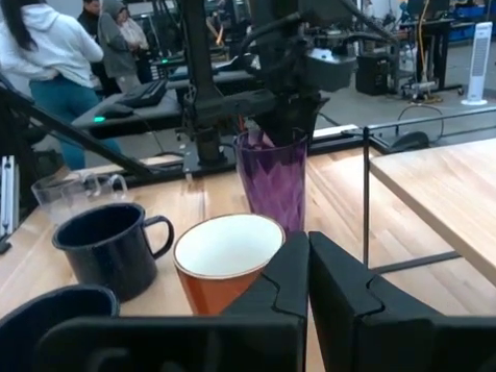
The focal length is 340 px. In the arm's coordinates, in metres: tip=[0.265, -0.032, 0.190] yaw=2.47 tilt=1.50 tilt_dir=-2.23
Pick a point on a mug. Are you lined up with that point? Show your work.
Mug: pixel (2, 351)
Where the gripper would land, going straight down: below the picture
Offset right in the picture ≈ -0.234 m
Offset up in the picture ≈ 0.085 m
Picture right, in the arm's axes = (cos(yaw), sin(yaw)) = (cos(2.47), sin(2.47)) = (-0.783, 0.622)
Picture up, in the arm's axes = (-sin(yaw), cos(yaw)) = (-0.622, -0.783)
Move = offset right * picture right + offset up * picture up = -0.234 * (-0.783, 0.622) + 0.085 * (-0.622, -0.783) = (0.130, -0.212) m
Goal = tip + move = (0.265, -0.032) + (0.130, -0.212) = (0.395, -0.244) m
Distance to move = sqrt(0.130^2 + (-0.212)^2) = 0.249 m
Lined up (within 0.02 m)? 0.249 >= 0.02, so no
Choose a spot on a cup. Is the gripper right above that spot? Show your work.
Cup: pixel (99, 245)
Where the gripper would land, going straight down: below the picture
Offset right in the picture ≈ -0.217 m
Offset up in the picture ≈ 0.208 m
Picture right, in the arm's axes = (cos(yaw), sin(yaw)) = (cos(2.47), sin(2.47)) = (-0.783, 0.622)
Picture up, in the arm's axes = (-sin(yaw), cos(yaw)) = (-0.622, -0.783)
Move = offset right * picture right + offset up * picture up = -0.217 * (-0.783, 0.622) + 0.208 * (-0.622, -0.783) = (0.041, -0.298) m
Goal = tip + move = (0.265, -0.032) + (0.041, -0.298) = (0.306, -0.330) m
Distance to move = sqrt(0.041^2 + (-0.298)^2) = 0.301 m
Lined up (within 0.02 m)? 0.301 >= 0.02, so no
